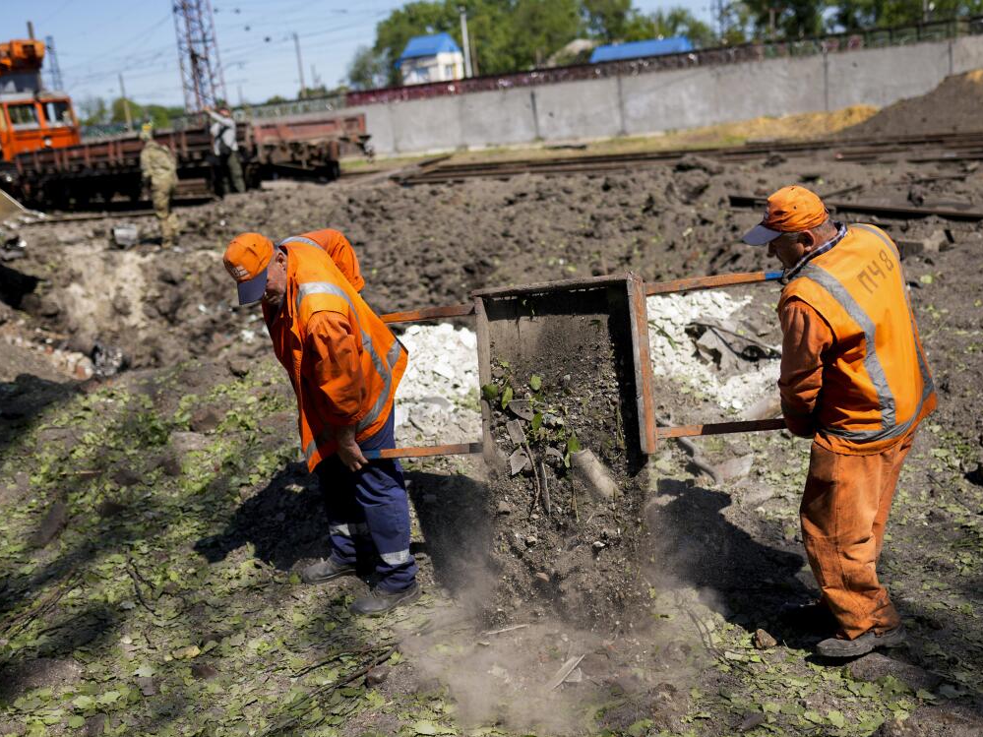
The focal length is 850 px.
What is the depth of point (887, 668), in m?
3.434
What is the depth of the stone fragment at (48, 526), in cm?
535.9
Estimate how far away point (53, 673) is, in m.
4.004
